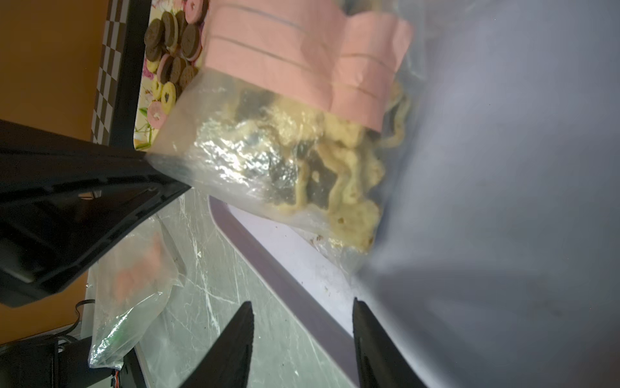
fingertip-to-ziploc bag at (x=283, y=130) lateral offset ... Left 0.8 centimetres
Wrist-cam up/down from the tool axis toward the ziploc bag at (x=283, y=130) ... Up
the ziploc bag at (x=283, y=130) depth value ... 8.1 centimetres
